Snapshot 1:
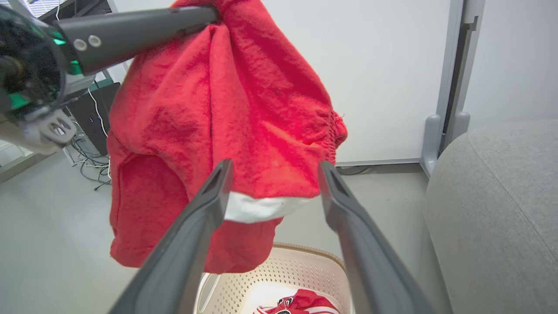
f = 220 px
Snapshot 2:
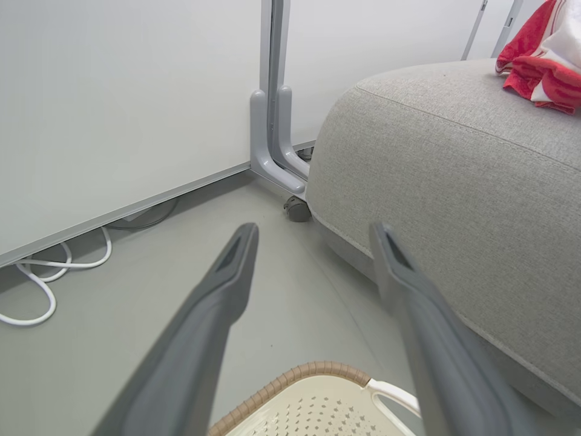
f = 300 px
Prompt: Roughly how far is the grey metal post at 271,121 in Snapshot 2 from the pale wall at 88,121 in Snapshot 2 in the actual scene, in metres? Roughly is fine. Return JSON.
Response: {"result_m": 0.37}

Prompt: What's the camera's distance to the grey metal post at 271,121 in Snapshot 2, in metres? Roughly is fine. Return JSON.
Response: {"result_m": 0.71}

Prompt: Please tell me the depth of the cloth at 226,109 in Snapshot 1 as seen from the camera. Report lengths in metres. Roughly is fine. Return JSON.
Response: {"result_m": 0.13}

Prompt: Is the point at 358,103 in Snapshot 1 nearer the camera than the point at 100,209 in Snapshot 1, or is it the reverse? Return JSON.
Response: {"result": "point at 358,103 in Snapshot 1"}

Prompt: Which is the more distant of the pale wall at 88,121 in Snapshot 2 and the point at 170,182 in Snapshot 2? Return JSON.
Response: {"result": "point at 170,182 in Snapshot 2"}

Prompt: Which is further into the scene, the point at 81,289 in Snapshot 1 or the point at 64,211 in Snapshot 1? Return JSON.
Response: {"result": "point at 64,211 in Snapshot 1"}

